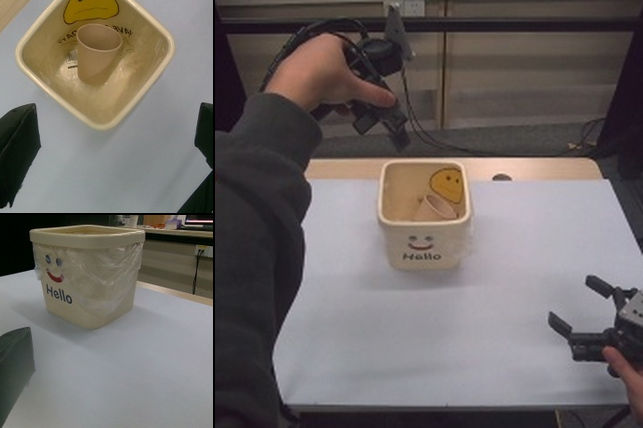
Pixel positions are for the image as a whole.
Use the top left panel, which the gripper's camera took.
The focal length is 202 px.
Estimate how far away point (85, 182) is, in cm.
39.4
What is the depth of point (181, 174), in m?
0.405
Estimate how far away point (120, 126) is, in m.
0.397
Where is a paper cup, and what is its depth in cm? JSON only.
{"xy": [97, 53], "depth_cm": 29.1}
